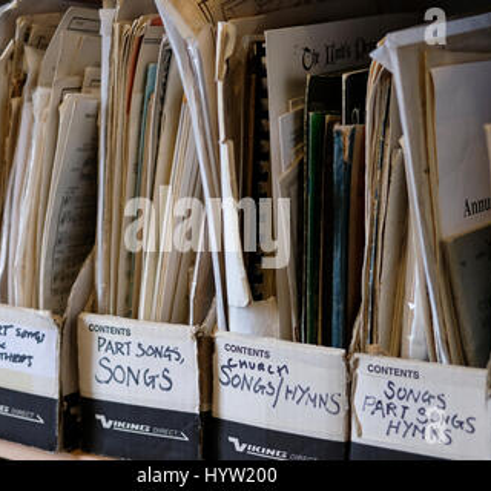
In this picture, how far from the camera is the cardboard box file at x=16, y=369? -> 36.3in
